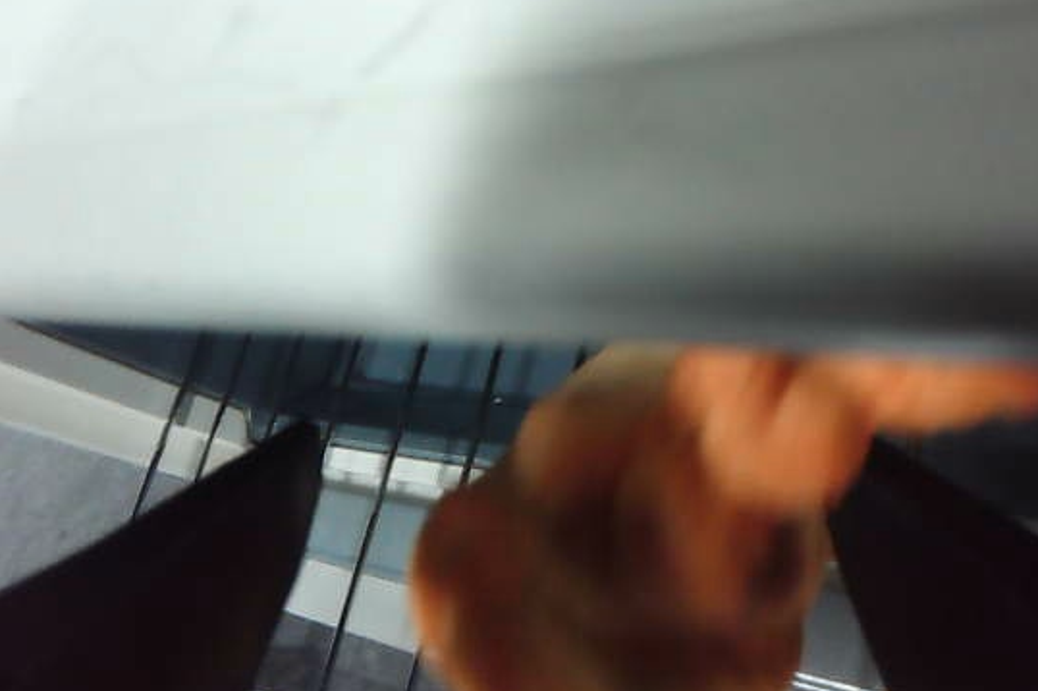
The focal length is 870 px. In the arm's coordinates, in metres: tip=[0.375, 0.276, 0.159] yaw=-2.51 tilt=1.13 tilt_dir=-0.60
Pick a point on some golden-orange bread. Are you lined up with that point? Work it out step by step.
Golden-orange bread: at (629, 545)
Spot straight below the gripper: (574, 443)
Error right in the image ≈ 0.014 m
Error up in the image ≈ -0.019 m
Image right, in the arm's axes = (cos(yaw), sin(yaw)) = (cos(-2.51), sin(-2.51)) = (-0.807, -0.590)
Image up, in the arm's axes = (-sin(yaw), cos(yaw)) = (0.590, -0.807)
Move = error right * image right + error up * image up = 0.014 * (-0.807, -0.590) + (-0.019) * (0.590, -0.807) = (-0.023, 0.007) m
New position = tip + move = (0.375, 0.276) + (-0.023, 0.007) = (0.352, 0.283) m
Distance to move = sqrt((-0.023)^2 + 0.007^2) = 0.024 m
Lined up (within 0.02 m)? 0.024 >= 0.02, so no
